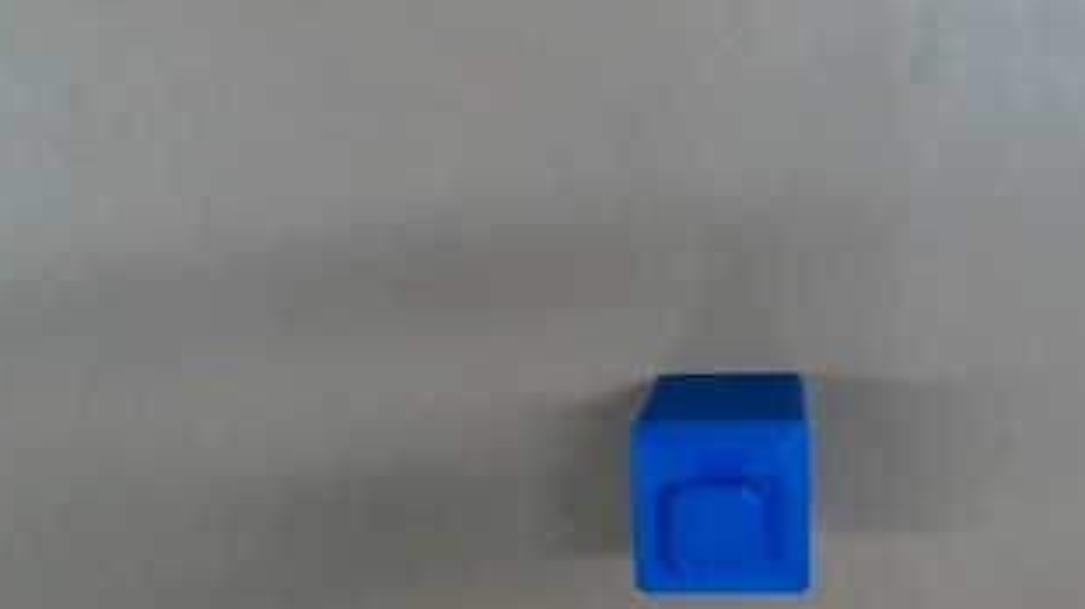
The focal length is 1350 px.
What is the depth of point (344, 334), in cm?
42.6
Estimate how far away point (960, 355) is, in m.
0.416
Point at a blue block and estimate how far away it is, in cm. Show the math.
Position in the image: (722, 442)
Endpoints: (631, 484), (810, 484)
Apparent size = 810 - 631 = 179 px
Actual size ~ 4.6 cm
Depth = focal length * actual size / apparent size = 1350 * 4.6 / 179 = 34.7 cm
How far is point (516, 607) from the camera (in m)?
0.431
